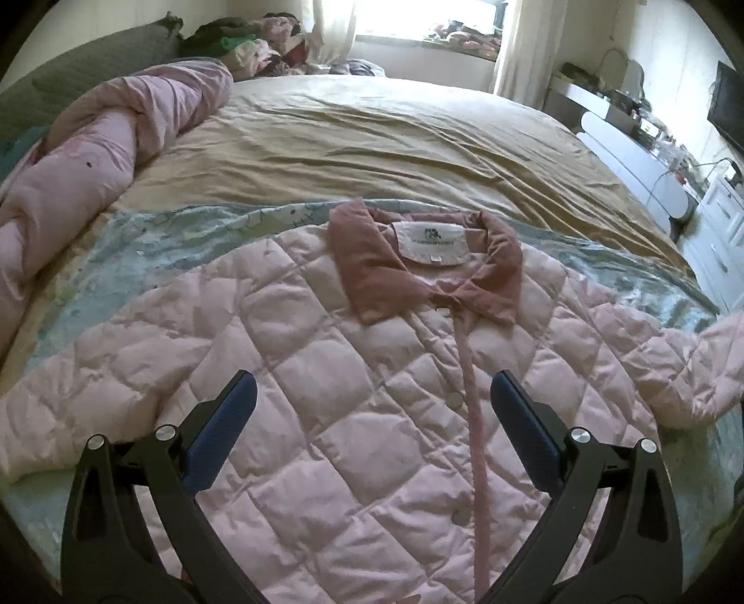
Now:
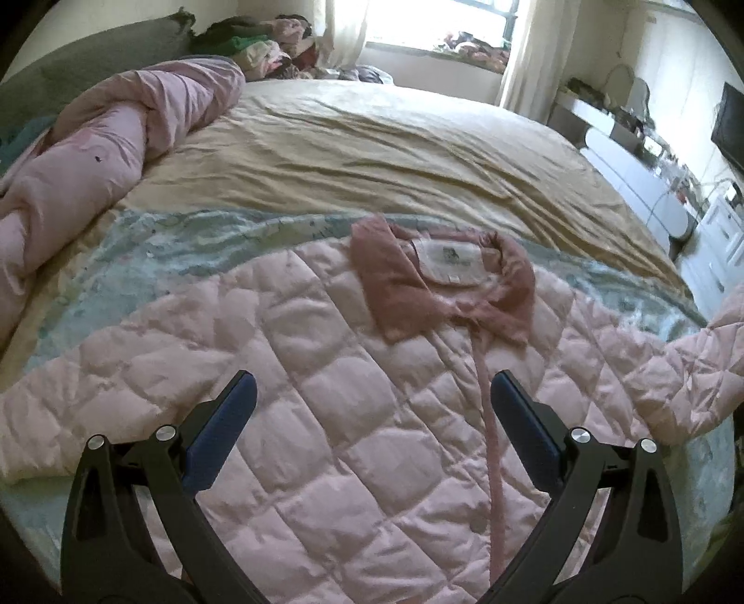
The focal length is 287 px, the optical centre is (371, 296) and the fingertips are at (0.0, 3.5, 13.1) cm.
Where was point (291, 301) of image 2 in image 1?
[267, 287]
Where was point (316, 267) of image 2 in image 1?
[293, 253]
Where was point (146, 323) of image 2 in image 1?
[133, 316]
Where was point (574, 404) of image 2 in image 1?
[569, 388]
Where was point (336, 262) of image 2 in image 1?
[314, 247]
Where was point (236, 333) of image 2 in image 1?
[214, 320]
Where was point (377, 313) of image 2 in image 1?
[352, 295]
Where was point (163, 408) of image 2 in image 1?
[144, 394]
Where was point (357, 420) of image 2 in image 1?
[330, 404]
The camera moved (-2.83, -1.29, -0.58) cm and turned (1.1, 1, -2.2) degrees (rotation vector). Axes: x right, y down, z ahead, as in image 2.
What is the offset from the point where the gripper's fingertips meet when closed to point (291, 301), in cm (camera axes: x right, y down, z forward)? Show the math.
In image 1: (267, 287)
Lens distortion: too large to triangulate
Depth by eye: about 27.8 cm
Right of the camera: about -7.9 cm
Down from the camera: about 0.5 cm
Offset = (right, down, depth) - fingertips = (-7.9, 0.5, 27.8) - (0.0, 3.5, 13.1) = (-7.9, -3.0, 14.7) cm
If I closed now, would that point be between the fingertips? no
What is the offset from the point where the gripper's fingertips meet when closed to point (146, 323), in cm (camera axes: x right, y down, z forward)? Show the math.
In image 1: (133, 316)
Lens distortion: too large to triangulate
Depth by eye: about 23.6 cm
Right of the camera: about -24.0 cm
Down from the camera: about 2.9 cm
Offset = (right, down, depth) - fingertips = (-24.0, 2.9, 23.6) - (0.0, 3.5, 13.1) = (-24.0, -0.6, 10.5) cm
If I closed now, would that point be between the fingertips? no
